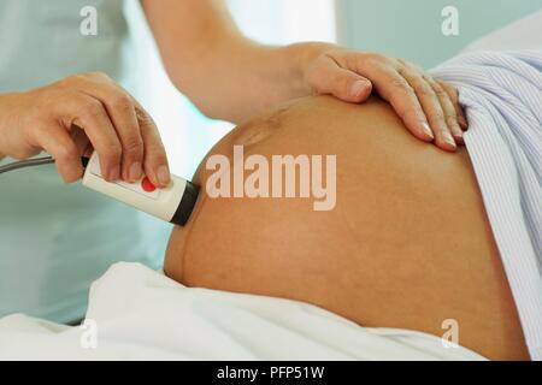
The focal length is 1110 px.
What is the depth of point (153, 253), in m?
1.50
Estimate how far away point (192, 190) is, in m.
1.12
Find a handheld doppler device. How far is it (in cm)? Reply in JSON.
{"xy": [146, 194], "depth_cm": 108.9}
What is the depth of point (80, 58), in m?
1.42
